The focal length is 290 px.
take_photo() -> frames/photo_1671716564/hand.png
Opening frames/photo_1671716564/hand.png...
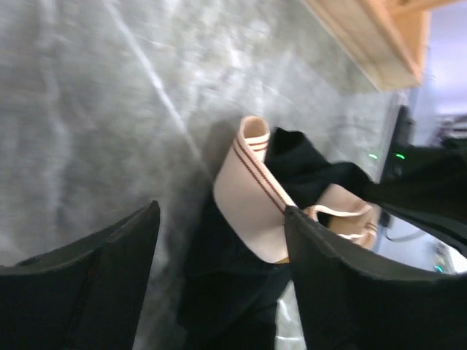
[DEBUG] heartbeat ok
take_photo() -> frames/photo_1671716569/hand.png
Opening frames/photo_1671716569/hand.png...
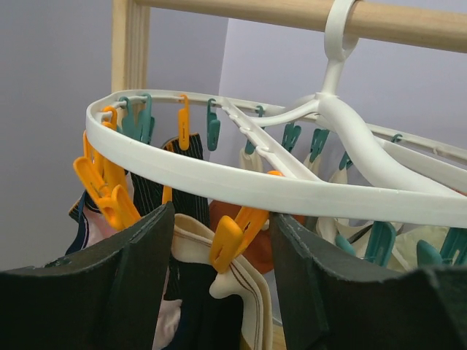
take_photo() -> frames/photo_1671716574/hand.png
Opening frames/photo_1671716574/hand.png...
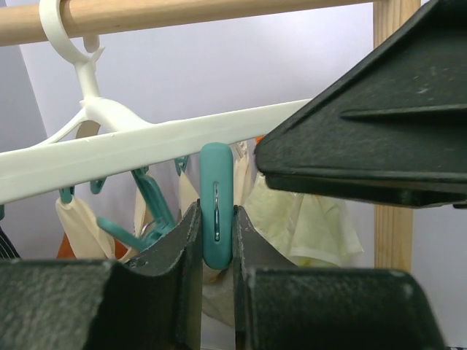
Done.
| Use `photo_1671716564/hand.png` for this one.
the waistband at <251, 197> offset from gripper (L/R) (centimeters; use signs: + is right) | 1.6 |
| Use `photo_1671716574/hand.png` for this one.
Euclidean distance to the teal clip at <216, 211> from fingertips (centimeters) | 2.2 |
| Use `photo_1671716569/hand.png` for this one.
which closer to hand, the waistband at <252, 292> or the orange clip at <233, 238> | orange clip |
